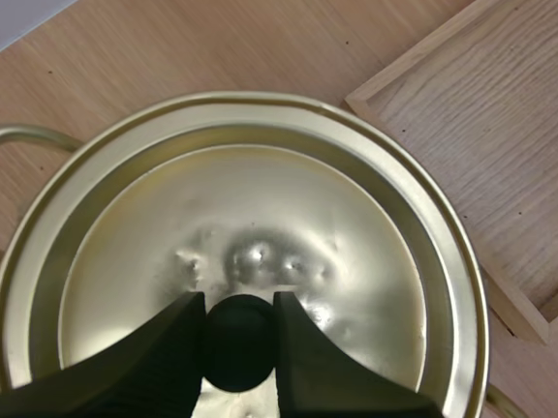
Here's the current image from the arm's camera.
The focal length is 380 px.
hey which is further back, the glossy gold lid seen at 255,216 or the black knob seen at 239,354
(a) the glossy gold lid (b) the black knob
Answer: (a) the glossy gold lid
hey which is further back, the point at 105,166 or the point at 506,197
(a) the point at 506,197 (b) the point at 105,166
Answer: (a) the point at 506,197
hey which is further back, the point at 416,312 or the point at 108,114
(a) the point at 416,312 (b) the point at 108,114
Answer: (b) the point at 108,114
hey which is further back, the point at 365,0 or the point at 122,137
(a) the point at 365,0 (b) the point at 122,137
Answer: (a) the point at 365,0
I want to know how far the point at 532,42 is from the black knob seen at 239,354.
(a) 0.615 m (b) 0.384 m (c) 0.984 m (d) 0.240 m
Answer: (d) 0.240 m
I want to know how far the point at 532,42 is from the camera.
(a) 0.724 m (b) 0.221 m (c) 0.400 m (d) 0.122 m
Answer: (b) 0.221 m
